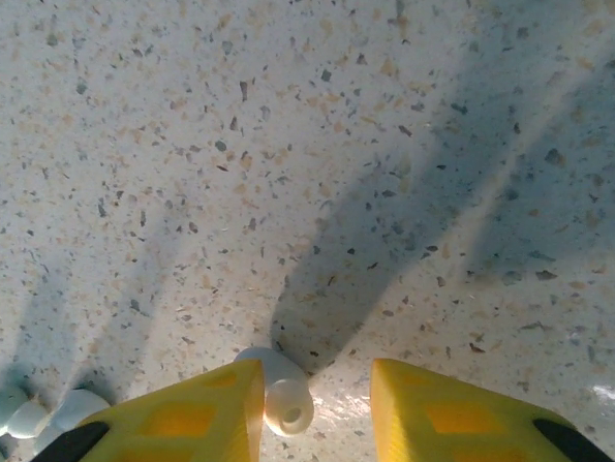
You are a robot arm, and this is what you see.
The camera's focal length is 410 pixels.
What is the depth value of the spot at pixel column 376, row 223?
1. 1.9 in
2. 3.8 in
2
How far does the spot at pixel column 391, row 191 lie from the point of view of this shot?
1. 7.8 in
2. 3.7 in
2
For this image, is the camera closer to the spot at pixel column 514, row 35 or not, when compared with the spot at pixel column 142, row 455?
1. Yes
2. No
2
How far is the spot at pixel column 376, row 223 to the spot at pixel column 489, row 53?
1. 6.5 in
2. 3.3 in
3. 1.7 in
4. 0.9 in
3
Guess how far the spot at pixel column 489, row 53 is from the lens.
1. 2.0 in
2. 3.2 in
2
